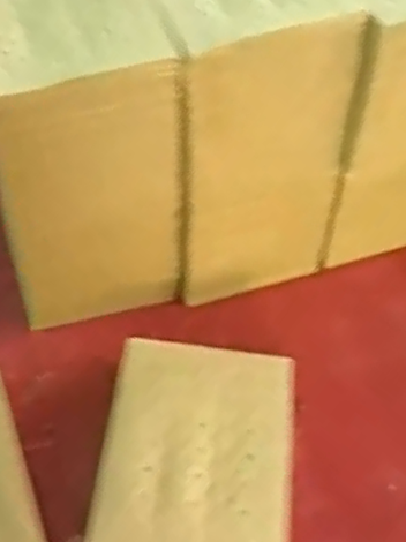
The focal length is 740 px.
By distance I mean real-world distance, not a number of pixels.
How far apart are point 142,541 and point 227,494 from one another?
6.0 centimetres

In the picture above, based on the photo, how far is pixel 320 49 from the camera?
0.459 meters

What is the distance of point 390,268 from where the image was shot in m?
0.625

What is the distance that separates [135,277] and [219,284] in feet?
0.229

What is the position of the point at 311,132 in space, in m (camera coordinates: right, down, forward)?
(0.074, -0.095, 0.507)

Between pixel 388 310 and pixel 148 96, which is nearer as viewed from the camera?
pixel 148 96

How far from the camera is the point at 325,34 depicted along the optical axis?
45.3 cm

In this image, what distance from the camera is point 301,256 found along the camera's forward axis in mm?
596

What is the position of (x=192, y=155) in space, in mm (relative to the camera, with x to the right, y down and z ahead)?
(-8, -77, 485)

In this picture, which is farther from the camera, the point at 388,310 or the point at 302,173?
the point at 388,310

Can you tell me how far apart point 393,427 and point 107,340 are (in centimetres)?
22.1

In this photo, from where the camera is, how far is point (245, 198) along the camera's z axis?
1.743ft

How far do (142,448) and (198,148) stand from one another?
0.198 metres

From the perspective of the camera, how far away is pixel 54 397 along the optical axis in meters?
0.534

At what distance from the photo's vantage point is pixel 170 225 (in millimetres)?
522

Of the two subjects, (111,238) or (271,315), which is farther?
(271,315)

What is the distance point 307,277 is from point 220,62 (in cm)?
22.7

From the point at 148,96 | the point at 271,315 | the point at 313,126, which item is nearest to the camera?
the point at 148,96

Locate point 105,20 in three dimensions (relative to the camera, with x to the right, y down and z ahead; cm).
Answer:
(-6.0, -15.5, 44.9)

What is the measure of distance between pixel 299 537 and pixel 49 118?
31.1 cm

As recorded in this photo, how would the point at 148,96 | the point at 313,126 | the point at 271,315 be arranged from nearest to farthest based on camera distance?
1. the point at 148,96
2. the point at 313,126
3. the point at 271,315

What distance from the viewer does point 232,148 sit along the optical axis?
1.631 ft

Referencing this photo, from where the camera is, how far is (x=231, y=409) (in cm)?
49.4
